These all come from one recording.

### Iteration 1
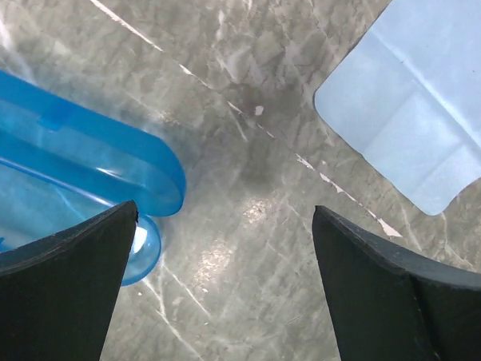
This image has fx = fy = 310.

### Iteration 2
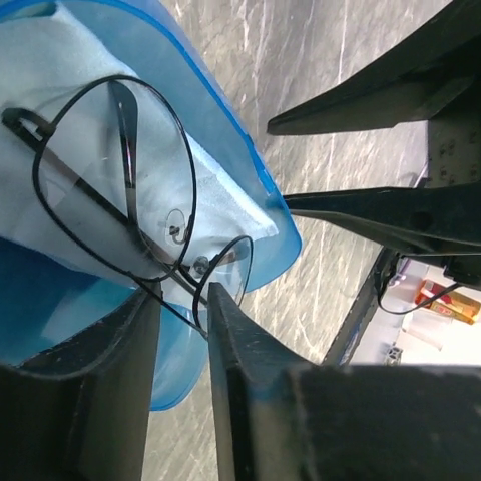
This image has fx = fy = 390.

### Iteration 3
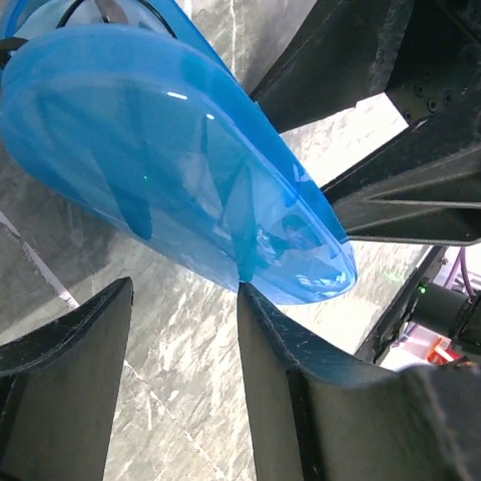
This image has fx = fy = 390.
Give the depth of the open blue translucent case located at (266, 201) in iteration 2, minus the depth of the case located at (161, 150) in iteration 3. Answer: 6.4 cm
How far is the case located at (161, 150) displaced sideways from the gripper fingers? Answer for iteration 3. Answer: left by 0.3 cm
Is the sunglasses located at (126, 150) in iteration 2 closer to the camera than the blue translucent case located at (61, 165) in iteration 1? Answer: yes
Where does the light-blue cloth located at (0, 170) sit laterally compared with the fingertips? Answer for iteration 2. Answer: left by 4.2 cm
